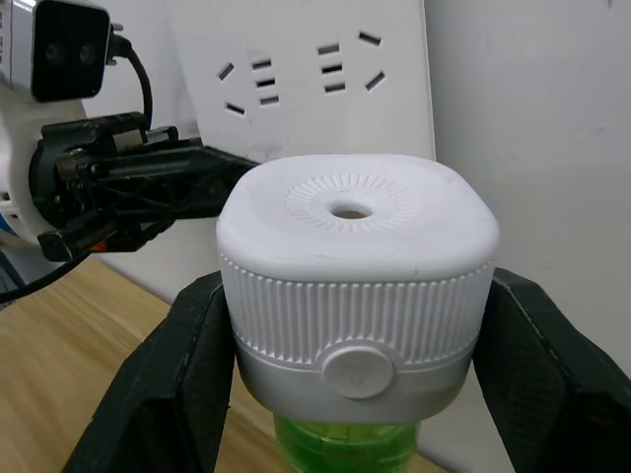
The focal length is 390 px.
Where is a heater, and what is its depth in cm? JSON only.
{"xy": [357, 286], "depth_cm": 6.3}
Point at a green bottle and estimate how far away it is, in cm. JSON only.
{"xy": [345, 446], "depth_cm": 8.7}
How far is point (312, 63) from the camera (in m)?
0.130
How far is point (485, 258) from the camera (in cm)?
6.7
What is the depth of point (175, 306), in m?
0.077
